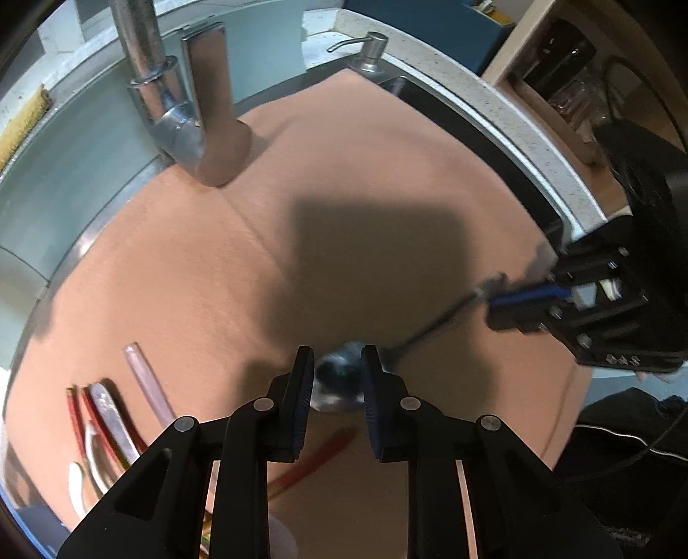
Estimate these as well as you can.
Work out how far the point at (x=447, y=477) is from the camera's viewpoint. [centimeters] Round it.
5 cm
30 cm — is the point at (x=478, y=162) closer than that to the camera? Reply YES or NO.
YES
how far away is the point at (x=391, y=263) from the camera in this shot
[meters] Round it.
0.15 m
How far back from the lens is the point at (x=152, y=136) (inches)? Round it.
5 in
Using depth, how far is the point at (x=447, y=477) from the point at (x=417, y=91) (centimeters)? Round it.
38 cm
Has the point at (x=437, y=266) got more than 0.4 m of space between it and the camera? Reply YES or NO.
NO
